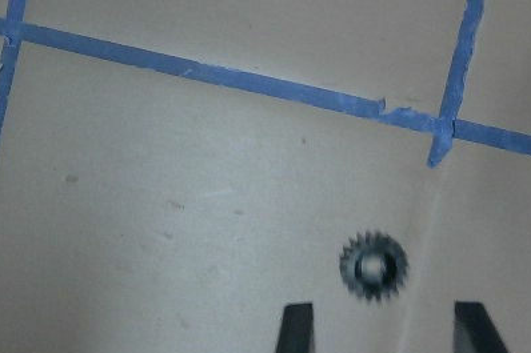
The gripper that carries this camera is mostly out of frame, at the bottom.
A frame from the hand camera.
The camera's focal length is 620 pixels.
Q: How far must I push the gripper forward so the fingertips line up with the small toothed metal gear? Measure in centimeters. A rough figure will do. Return JSON.
A: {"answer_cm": 16}
